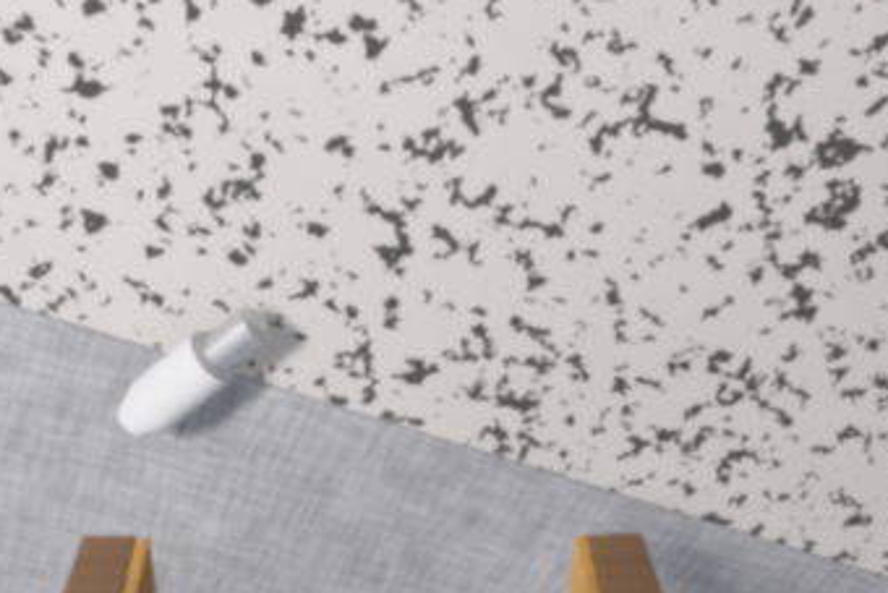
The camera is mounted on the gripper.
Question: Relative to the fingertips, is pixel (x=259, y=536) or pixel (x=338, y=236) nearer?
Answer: pixel (x=338, y=236)

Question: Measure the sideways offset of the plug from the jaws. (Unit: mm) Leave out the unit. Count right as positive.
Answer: -35

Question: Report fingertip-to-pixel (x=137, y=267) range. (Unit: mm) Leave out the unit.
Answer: 113

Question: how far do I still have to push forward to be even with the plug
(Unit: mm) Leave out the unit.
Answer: 89

